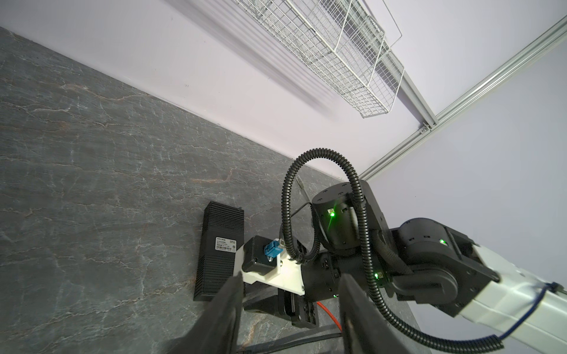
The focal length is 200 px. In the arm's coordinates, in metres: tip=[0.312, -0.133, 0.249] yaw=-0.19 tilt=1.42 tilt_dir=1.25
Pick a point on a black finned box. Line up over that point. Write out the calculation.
Black finned box: pixel (223, 219)
Going straight down, the gripper lands: below the image
Gap right in the image ≈ 0.026 m
Gap up in the image ≈ 0.188 m
Image right, in the arm's axes = (cos(yaw), sin(yaw)) = (cos(-0.19), sin(-0.19)) = (0.982, -0.189)
Image up, in the arm's axes = (-sin(yaw), cos(yaw)) = (0.189, 0.982)
Move = gap right × image right + gap up × image up = 0.026 × (0.982, -0.189) + 0.188 × (0.189, 0.982) = (0.061, 0.180) m
New position = tip + move = (0.312, -0.133) + (0.061, 0.180) = (0.373, 0.047) m
Distance to move = √(0.061² + 0.180²) = 0.190 m
Lined up before the move (within 0.02 m)? 0.190 ≥ 0.02, so no
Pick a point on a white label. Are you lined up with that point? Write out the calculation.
White label: pixel (225, 245)
Going straight down, the gripper lands: below the image
Gap right in the image ≈ 0.041 m
Gap up in the image ≈ 0.147 m
Image right, in the arm's axes = (cos(yaw), sin(yaw)) = (cos(-0.19), sin(-0.19)) = (0.982, -0.189)
Image up, in the arm's axes = (-sin(yaw), cos(yaw)) = (0.189, 0.982)
Move = gap right × image right + gap up × image up = 0.041 × (0.982, -0.189) + 0.147 × (0.189, 0.982) = (0.068, 0.137) m
New position = tip + move = (0.312, -0.133) + (0.068, 0.137) = (0.380, 0.004) m
Distance to move = √(0.068² + 0.137²) = 0.153 m
Lined up (within 0.02 m)? 0.153 ≥ 0.02, so no
